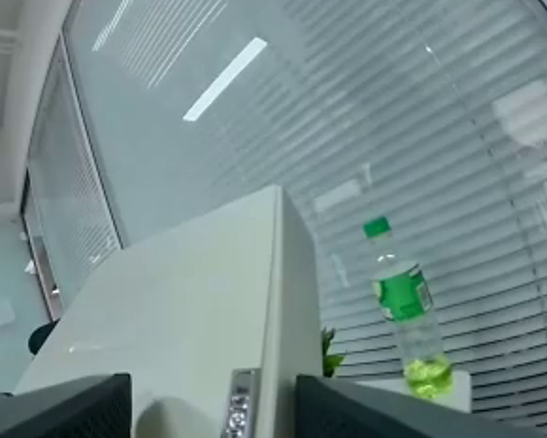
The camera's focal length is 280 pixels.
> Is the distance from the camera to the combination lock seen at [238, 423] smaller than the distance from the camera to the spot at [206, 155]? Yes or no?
Yes.
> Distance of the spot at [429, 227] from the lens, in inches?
15.0 in.
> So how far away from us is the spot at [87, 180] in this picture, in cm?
93.9 cm.
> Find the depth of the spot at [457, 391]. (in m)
0.298 m.
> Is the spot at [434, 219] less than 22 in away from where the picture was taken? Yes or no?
Yes.
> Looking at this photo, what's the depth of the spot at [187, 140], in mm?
614 mm.
